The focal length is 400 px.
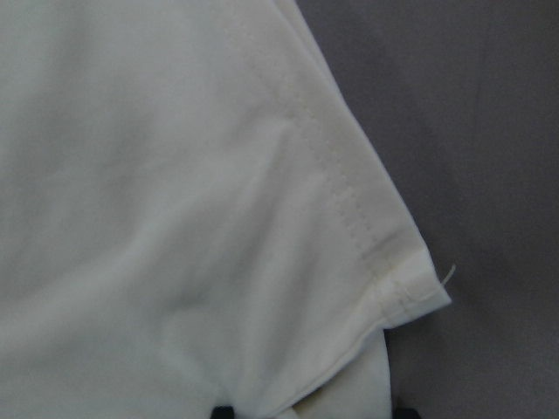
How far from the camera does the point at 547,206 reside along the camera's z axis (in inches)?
5.48

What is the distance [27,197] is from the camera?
13.2 centimetres

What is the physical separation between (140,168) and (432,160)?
9.9 cm

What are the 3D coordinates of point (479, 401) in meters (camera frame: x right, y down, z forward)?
(0.069, 0.067, 0.140)

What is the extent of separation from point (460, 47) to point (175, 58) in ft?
0.317

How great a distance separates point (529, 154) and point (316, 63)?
8.0 cm

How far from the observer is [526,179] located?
13.9 cm

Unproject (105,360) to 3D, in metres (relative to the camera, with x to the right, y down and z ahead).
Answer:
(-0.056, 0.048, 0.128)

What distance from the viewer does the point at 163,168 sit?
0.435 feet

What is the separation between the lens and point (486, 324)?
0.140 m

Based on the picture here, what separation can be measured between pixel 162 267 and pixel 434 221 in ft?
0.302

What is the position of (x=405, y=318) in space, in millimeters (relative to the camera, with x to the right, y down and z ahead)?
(39, 34, 126)

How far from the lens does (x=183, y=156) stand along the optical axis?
13.2cm

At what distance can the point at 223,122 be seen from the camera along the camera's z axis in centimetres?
13.2

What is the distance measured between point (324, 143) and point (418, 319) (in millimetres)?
68

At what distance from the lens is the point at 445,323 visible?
0.140m

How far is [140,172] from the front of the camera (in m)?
0.133

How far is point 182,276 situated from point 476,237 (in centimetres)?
10.0
